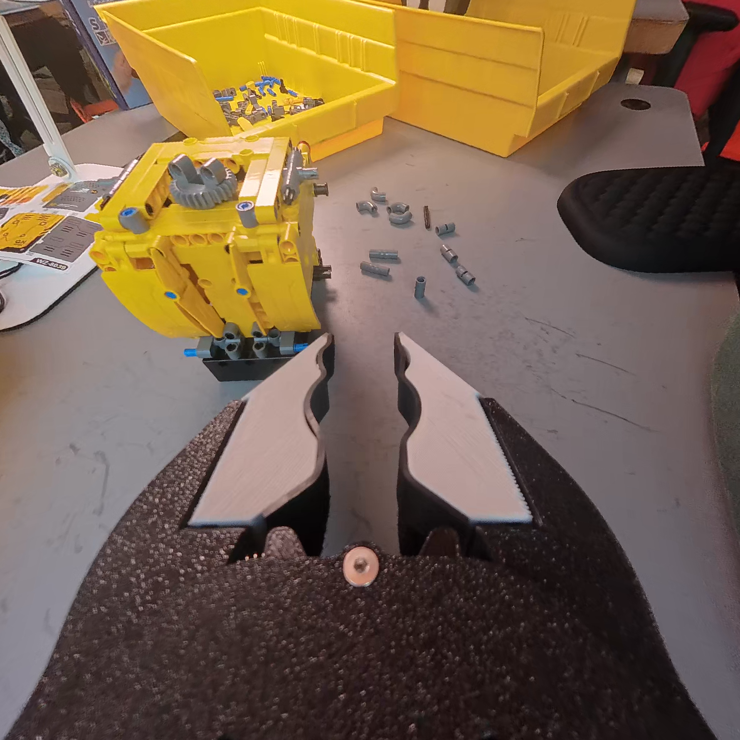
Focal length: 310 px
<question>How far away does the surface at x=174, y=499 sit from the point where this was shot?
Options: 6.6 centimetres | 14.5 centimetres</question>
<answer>6.6 centimetres</answer>
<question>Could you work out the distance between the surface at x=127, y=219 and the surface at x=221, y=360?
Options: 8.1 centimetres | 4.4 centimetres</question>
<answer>8.1 centimetres</answer>
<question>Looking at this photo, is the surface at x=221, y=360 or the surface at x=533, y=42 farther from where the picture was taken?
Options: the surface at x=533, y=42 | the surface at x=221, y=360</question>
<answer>the surface at x=533, y=42</answer>
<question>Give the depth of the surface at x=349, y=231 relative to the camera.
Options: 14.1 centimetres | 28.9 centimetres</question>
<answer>28.9 centimetres</answer>
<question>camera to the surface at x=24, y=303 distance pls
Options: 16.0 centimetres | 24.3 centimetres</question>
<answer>24.3 centimetres</answer>
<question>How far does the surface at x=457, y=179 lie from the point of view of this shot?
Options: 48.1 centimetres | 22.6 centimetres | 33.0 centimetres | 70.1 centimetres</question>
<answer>33.0 centimetres</answer>
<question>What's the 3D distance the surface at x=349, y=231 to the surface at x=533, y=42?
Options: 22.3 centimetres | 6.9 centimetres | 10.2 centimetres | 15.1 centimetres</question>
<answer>22.3 centimetres</answer>
